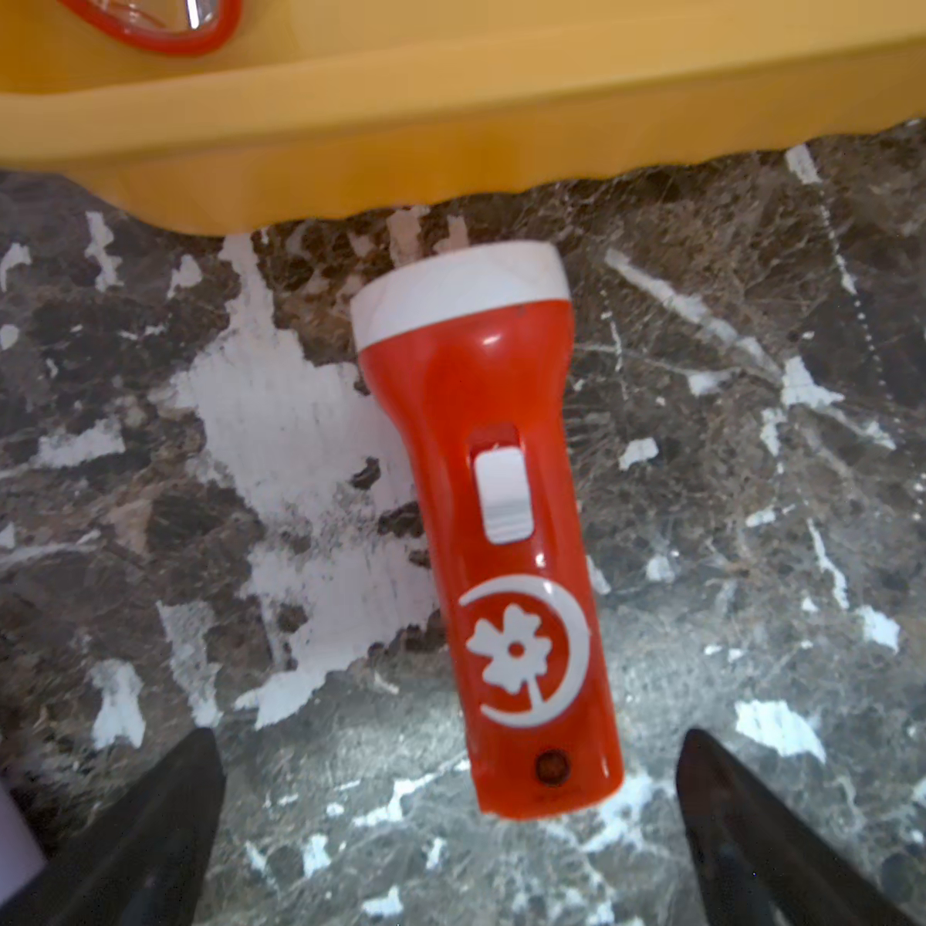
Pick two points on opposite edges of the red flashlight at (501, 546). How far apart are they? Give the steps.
Real span: about 11.2 cm
Edge pixels: (451, 253), (547, 815)
Apparent span = sqrt((547 - 451)^2 + (815 - 253)^2) = 570 px
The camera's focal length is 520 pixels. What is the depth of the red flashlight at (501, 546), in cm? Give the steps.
Depth = focal length * real span / apparent span = 520 * 11.2 / 570 = 10.2 cm
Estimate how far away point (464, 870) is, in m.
0.144
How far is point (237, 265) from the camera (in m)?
0.140
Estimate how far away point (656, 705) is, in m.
0.143
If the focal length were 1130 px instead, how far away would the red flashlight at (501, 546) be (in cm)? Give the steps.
Depth = focal length * real span / apparent span = 1130 * 11.2 / 570 = 22.2 cm
